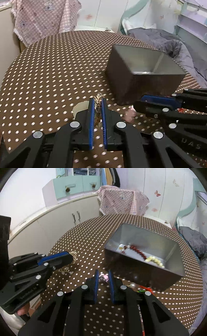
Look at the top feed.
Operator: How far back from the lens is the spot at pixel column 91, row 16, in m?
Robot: 1.483
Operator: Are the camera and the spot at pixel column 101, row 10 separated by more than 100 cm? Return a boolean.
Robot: True
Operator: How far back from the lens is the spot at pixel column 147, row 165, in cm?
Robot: 4.7
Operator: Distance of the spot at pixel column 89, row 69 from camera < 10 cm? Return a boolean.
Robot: False
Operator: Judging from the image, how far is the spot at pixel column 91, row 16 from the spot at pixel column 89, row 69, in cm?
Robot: 153.4
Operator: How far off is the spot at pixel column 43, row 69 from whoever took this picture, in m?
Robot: 0.215
